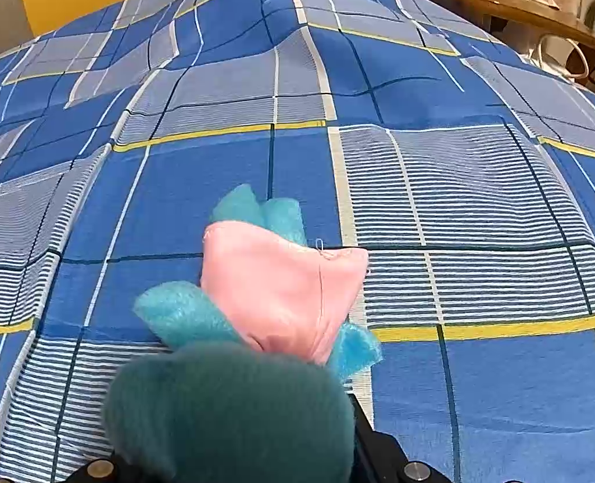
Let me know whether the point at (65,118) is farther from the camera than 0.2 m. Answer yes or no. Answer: Yes.
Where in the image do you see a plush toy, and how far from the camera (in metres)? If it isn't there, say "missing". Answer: (243,422), 0.074 m
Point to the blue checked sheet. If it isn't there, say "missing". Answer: (493,202)
